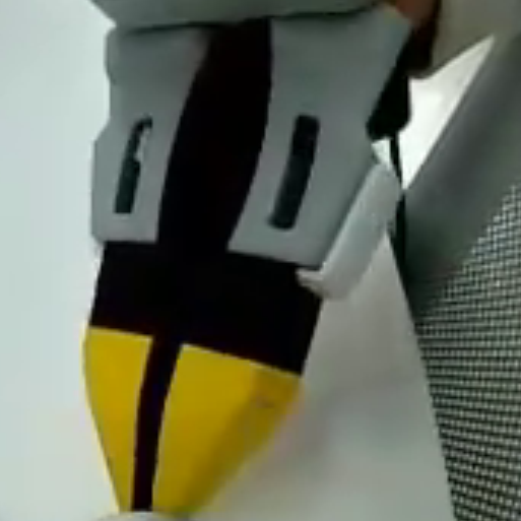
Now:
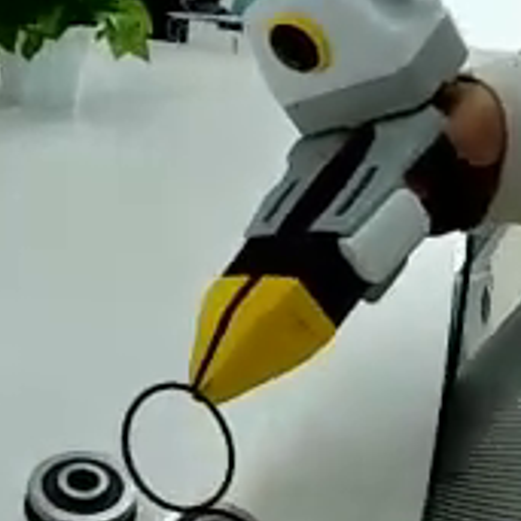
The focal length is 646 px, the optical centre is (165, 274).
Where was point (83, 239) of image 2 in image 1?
out of view
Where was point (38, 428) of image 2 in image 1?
out of view
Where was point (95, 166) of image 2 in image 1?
out of view
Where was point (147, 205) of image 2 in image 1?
out of view
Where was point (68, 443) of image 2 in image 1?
out of view
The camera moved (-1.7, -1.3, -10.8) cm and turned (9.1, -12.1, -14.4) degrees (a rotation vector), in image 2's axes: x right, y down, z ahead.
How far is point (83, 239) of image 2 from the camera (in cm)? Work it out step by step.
In image 1: out of view, so can't triangulate
Depth by eye ≈ 49.7 cm
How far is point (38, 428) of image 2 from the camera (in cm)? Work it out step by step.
In image 1: out of view, so can't triangulate
Depth by eye ≈ 29.5 cm
